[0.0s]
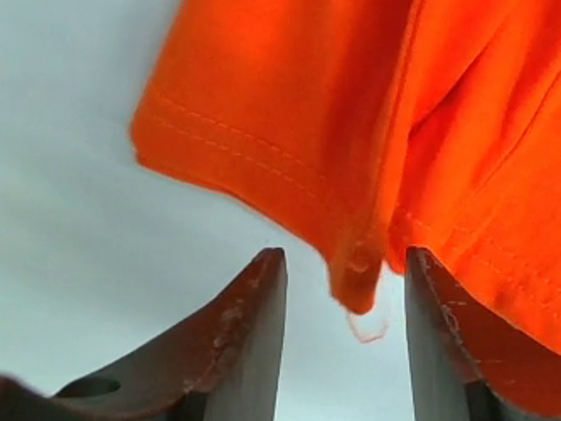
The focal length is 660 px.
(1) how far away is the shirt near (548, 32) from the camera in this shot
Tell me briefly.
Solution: The scene depth at the shirt near (548, 32) is 14.5 cm.
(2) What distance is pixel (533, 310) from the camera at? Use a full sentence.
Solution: Seen from the camera, pixel (533, 310) lies at a depth of 17.8 cm.
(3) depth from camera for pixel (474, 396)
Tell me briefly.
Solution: The image puts pixel (474, 396) at a depth of 7.1 cm.
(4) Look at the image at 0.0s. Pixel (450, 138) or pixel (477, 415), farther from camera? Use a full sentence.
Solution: Between pixel (450, 138) and pixel (477, 415), the object deeper in the scene is pixel (450, 138).
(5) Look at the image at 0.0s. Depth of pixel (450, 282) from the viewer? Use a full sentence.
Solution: The estimated depth of pixel (450, 282) from the camera is 11.9 cm.
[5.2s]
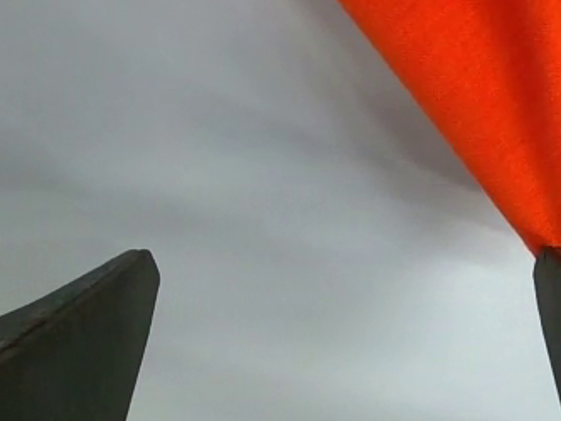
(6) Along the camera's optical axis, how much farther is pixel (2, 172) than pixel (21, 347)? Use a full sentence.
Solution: The depth gap between pixel (21, 347) and the farther pixel (2, 172) is 7.2 cm.
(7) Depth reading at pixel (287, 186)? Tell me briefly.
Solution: Measured from the camera, pixel (287, 186) is 16.8 cm away.
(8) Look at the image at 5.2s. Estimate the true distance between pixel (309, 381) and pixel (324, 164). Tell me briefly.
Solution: The distance from pixel (309, 381) to pixel (324, 164) is 8.3 cm.
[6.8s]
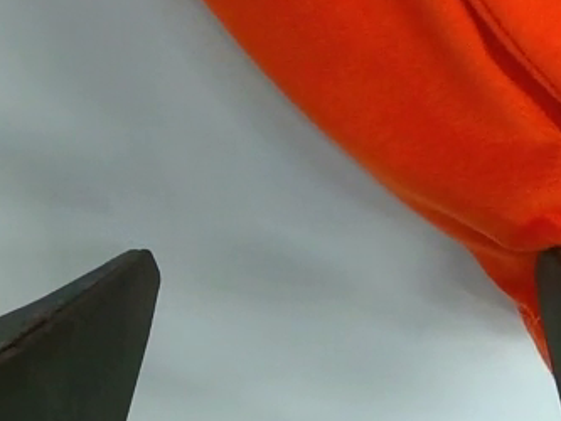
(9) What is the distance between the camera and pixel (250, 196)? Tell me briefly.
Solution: The distance from the camera to pixel (250, 196) is 16.8 cm.
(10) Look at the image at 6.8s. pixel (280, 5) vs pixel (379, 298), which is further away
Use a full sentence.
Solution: From the camera's viewpoint, the farther of pixel (280, 5) and pixel (379, 298) is pixel (379, 298).
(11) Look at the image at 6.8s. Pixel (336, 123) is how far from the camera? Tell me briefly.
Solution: The image puts pixel (336, 123) at a depth of 14.4 cm.
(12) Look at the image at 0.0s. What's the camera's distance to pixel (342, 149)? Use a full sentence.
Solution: From where the picture was taken, pixel (342, 149) is about 16.8 cm away.
